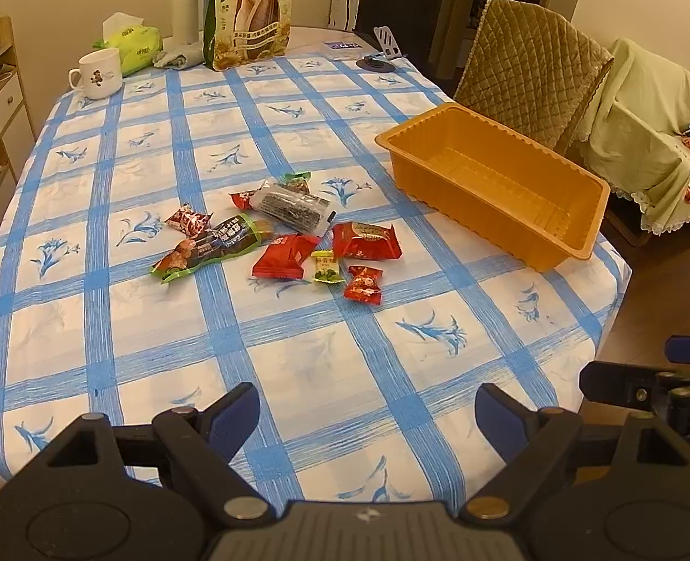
Of the empty orange plastic tray near 495,185 and the thermos near 184,7, which lies nearer to the camera? The empty orange plastic tray.
Estimate the camera's range to the spot at 89,261. Report lengths in metres. ~0.379 m.
The quilted chair near 528,71 further away than the tissue pack near 132,46? Write 1 for yes and 0 for no. 1
The blue-checked tablecloth near 323,359 and the large sunflower-seed bag near 251,10: which of them is farther from the lens? The large sunflower-seed bag.
The white mug near 99,74 closer than 1.4 m to the lens? Write 1 for yes and 0 for no. 1
Give me the range from the camera to the spot at 413,352. Report lengths in metres. ~0.351 m.
The spot at 316,81 and the spot at 390,3: which is further from the camera? The spot at 390,3.
Find the depth of the spot at 638,96. Report lengths in metres. ~1.681 m.
